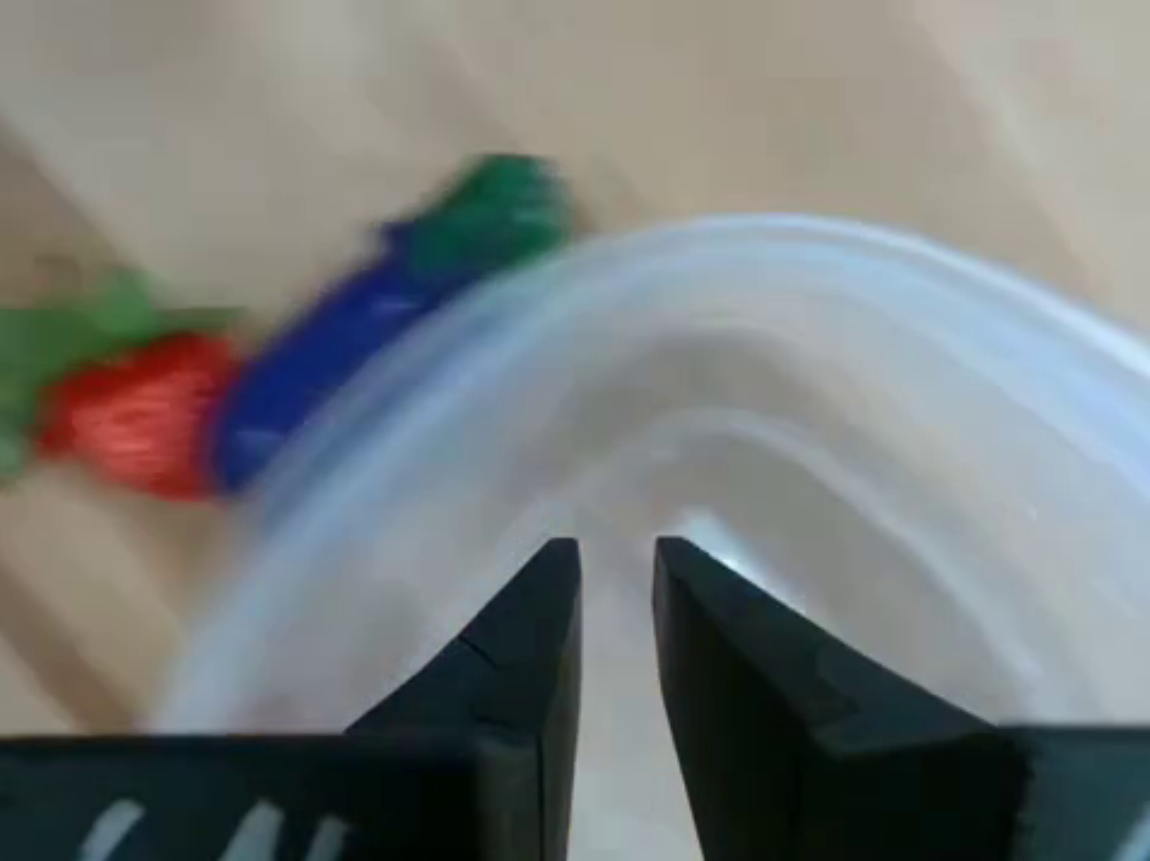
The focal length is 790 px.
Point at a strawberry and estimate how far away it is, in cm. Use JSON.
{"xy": [131, 408], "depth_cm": 12.7}
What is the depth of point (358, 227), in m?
0.143
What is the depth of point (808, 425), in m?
0.139
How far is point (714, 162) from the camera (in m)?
0.132
